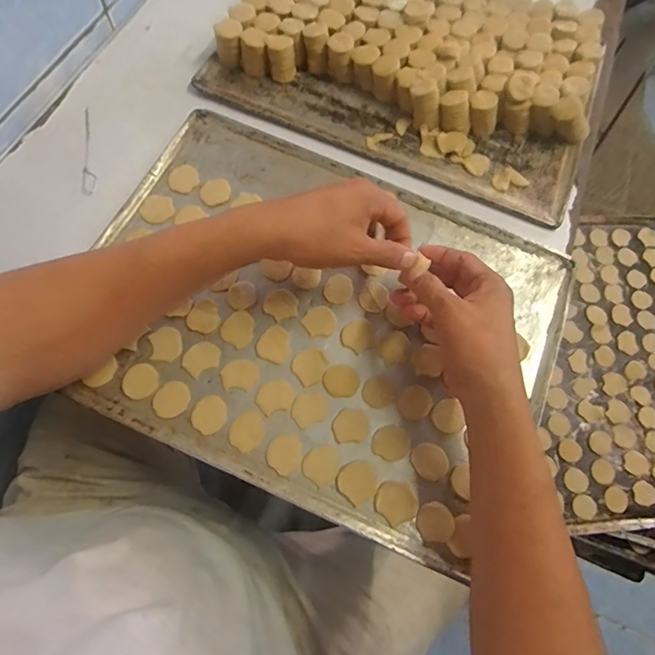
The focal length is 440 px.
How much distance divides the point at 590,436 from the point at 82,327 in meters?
0.619

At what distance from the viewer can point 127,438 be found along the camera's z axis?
0.521m

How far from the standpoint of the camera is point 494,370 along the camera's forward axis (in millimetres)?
309

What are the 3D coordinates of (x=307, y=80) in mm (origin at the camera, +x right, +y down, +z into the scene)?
(-25, -307, 534)

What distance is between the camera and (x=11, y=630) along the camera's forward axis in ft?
0.811

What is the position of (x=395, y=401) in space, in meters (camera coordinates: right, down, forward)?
(0.063, 0.067, 0.404)

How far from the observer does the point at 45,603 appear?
0.919ft

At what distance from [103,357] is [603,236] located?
28.76 inches

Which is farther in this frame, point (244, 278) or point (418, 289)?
point (244, 278)

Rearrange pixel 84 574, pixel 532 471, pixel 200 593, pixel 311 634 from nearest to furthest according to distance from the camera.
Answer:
1. pixel 532 471
2. pixel 84 574
3. pixel 200 593
4. pixel 311 634

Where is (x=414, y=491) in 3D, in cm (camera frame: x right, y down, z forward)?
(7.4, 13.9, 37.6)

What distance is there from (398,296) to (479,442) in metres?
0.149

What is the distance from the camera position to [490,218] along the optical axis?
0.475m

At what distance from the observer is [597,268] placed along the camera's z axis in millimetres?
673

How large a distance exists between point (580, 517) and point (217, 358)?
0.494 meters

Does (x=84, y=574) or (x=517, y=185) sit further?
(x=517, y=185)

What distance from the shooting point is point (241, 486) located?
1052mm

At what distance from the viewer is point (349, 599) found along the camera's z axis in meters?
0.518

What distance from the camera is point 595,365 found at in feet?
2.033

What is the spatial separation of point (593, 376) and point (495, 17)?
0.501 meters

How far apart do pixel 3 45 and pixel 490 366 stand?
0.542m

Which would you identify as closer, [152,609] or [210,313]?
[152,609]

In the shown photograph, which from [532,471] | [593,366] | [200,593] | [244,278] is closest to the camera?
[532,471]
